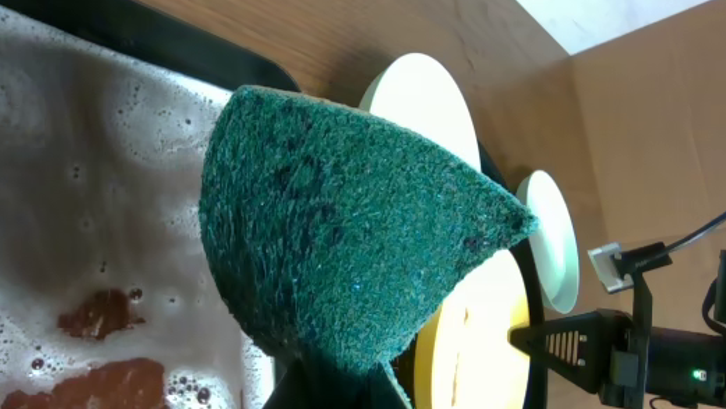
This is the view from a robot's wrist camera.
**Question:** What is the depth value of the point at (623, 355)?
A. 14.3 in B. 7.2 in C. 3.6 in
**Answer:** A

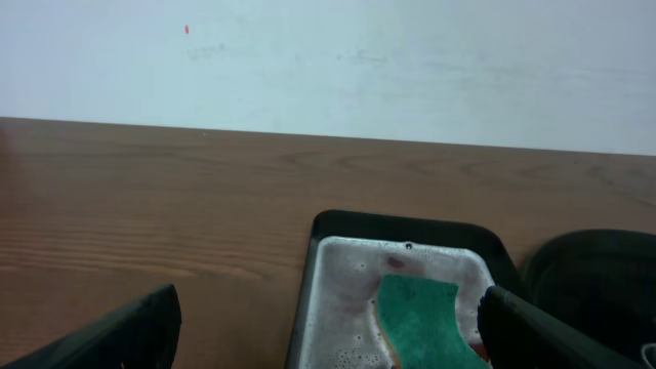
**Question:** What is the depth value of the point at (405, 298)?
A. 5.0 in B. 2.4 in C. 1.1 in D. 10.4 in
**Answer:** D

